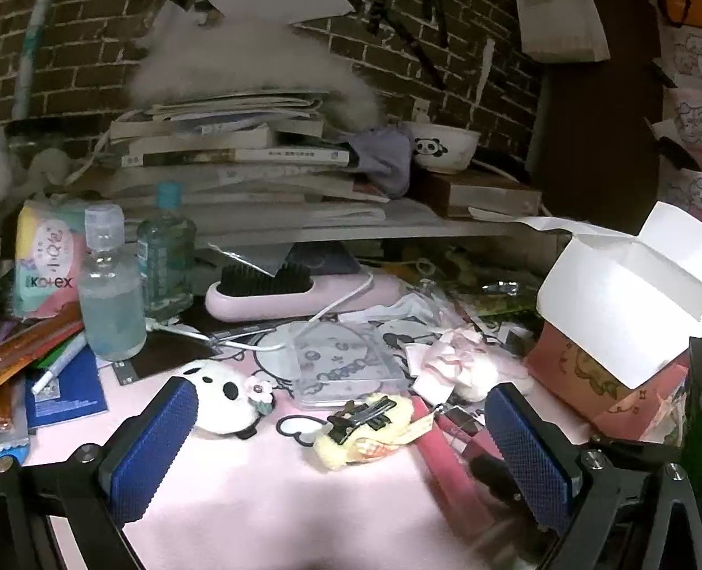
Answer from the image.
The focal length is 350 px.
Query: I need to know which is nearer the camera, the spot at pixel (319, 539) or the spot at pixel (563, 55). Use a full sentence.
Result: When the spot at pixel (319, 539) and the spot at pixel (563, 55) are compared by distance to the camera, the closer is the spot at pixel (319, 539).
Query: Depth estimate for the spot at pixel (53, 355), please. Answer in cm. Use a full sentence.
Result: The distance from the camera to the spot at pixel (53, 355) is 16.8 centimeters.
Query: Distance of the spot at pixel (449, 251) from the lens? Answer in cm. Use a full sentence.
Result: From where the picture was taken, the spot at pixel (449, 251) is about 48.3 centimeters away.
